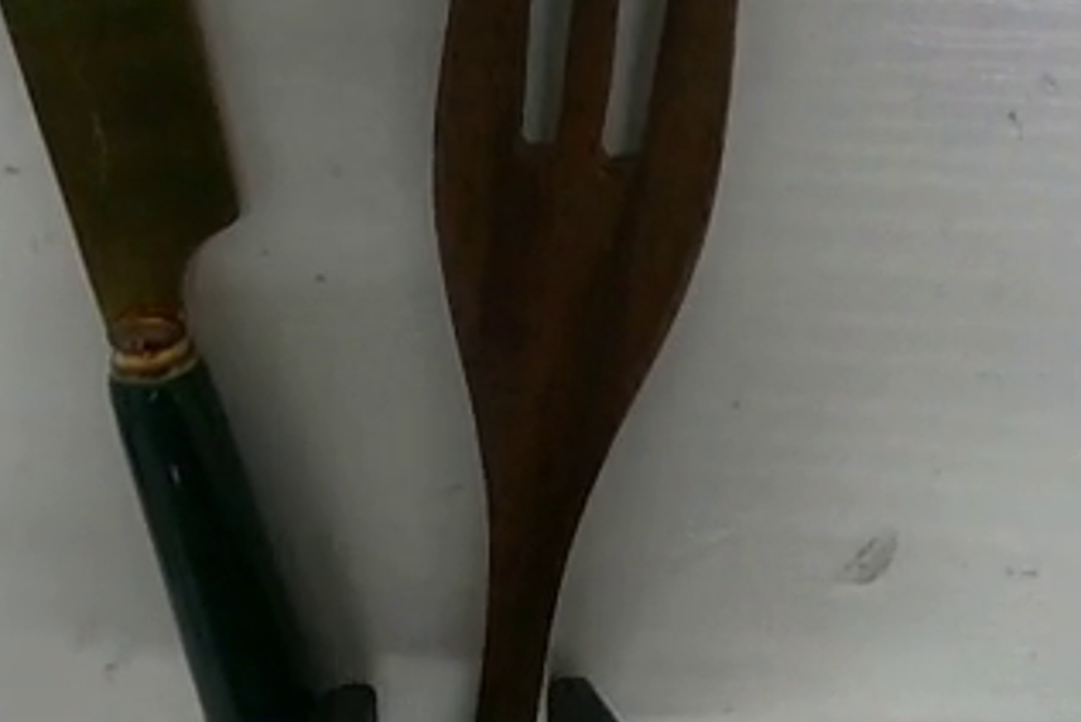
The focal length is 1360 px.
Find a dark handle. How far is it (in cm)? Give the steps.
Position in the image: (241, 641)
Opposite edges: (165, 577), (269, 545)
Span in pixels = sqrt((269 - 165)^2 + (577 - 545)^2) = 109 px
Real span ≈ 1.1 cm
Depth = focal length * real span / span in pixels = 1360 * 1.1 / 109 = 13.7 cm
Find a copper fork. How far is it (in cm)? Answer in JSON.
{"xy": [566, 234], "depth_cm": 11.6}
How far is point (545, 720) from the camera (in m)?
0.147
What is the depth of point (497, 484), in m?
0.129
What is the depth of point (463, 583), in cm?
14.3
